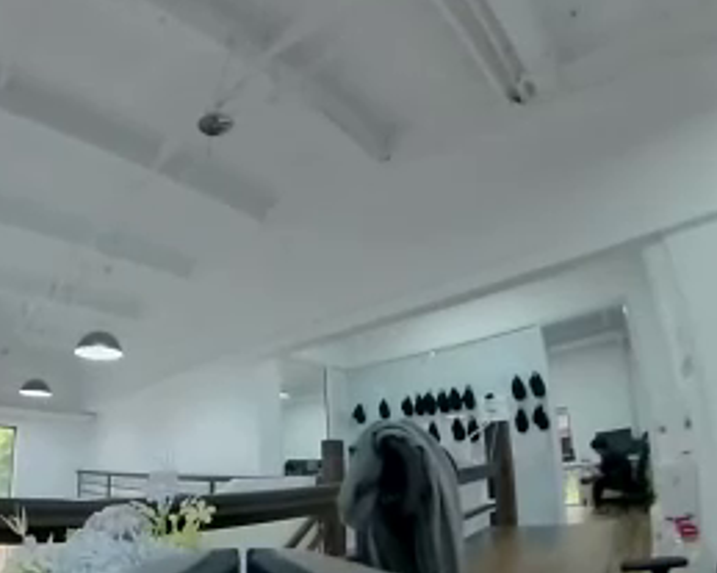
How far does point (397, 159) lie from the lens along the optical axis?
357.7 cm

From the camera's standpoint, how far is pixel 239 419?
3980 millimetres

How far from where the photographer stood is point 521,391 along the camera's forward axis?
14.467 feet

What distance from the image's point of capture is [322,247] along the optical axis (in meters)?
3.78

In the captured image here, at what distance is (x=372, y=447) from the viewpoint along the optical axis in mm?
730

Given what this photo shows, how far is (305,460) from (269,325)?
6.759ft

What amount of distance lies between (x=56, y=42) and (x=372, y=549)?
3.19 metres

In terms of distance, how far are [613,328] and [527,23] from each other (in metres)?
3.22

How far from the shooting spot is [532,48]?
2610mm

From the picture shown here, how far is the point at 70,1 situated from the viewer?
1879 millimetres

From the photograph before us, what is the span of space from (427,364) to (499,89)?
3153 millimetres

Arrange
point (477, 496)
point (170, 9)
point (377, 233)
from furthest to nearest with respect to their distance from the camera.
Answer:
1. point (377, 233)
2. point (477, 496)
3. point (170, 9)

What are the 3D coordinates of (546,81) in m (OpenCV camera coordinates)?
(1.352, -1.415, 2.845)

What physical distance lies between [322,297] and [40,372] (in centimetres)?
441.2

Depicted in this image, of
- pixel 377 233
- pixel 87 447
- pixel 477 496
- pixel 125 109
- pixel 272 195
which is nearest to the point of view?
pixel 477 496

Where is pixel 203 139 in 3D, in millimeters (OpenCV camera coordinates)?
(-1206, -1234, 3179)

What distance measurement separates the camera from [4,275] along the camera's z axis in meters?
3.75

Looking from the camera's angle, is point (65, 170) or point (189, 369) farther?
point (189, 369)

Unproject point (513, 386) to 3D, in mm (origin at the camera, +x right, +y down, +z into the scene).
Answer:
(1684, 1024, 4474)

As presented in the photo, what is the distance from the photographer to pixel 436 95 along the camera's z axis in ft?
10.34

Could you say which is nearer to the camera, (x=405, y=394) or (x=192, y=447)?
(x=192, y=447)

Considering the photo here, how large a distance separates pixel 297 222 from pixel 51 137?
232.8 centimetres

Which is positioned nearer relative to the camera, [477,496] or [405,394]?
[477,496]
